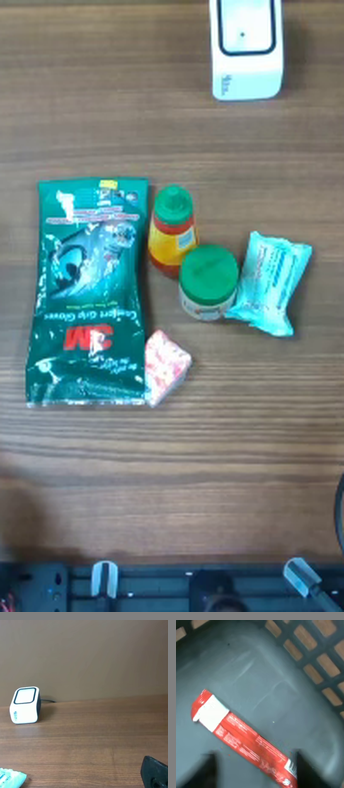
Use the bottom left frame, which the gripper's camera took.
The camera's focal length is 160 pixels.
The along-axis distance from the fingertips to the white cube-shaped scanner located at (25, 705) works out to 382 millimeters.
Compared with the jaws, the white cube-shaped scanner located at (25, 705) is off to the left.
